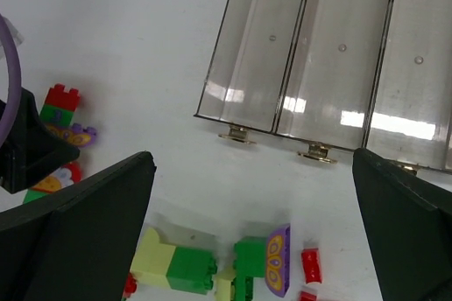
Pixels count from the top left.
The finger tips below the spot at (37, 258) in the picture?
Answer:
No.
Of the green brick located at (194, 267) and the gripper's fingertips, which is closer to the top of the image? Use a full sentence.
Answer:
The gripper's fingertips are nearer the top of the image than the green brick located at (194, 267).
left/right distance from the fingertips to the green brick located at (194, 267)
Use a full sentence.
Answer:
Taken left-right from the claw, the green brick located at (194, 267) is located 64 mm to the left.
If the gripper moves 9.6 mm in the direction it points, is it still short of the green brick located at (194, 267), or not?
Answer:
Yes.
